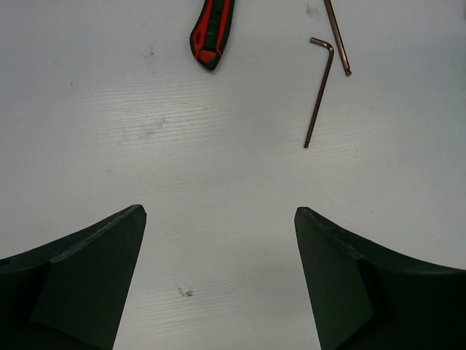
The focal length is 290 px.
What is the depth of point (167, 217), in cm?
32.0
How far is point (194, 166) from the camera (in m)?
0.322
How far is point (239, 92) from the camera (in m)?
0.325
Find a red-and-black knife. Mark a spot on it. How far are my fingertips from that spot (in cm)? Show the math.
Where the fingertips would meet: at (219, 211), depth ~ 14.9 cm
Red-and-black knife: at (211, 32), depth ~ 30.6 cm
Ahead = object depth - fingertip depth = 30.6 - 14.9 = 15.7 cm
Right of the fingertips ~ -1.5 cm
Down from the fingertips ~ -17.6 cm
Straight-line distance = sqrt(ahead**2 + right**2 + down**2) = sqrt(15.7**2 + (-1.5)**2 + (-17.6)**2) = 23.6 cm
